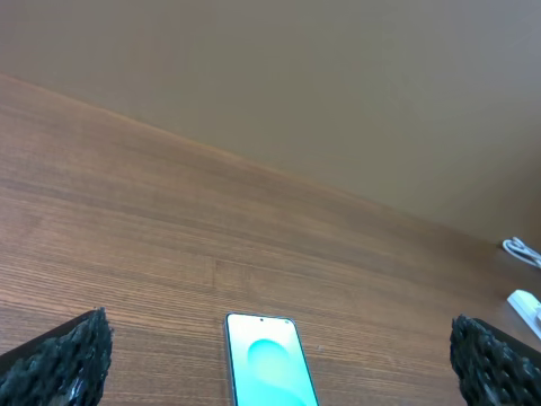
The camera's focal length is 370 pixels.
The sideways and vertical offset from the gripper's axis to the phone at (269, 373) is 15 mm left and 179 mm down.
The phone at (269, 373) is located 223 mm from the end effector's fingertips.
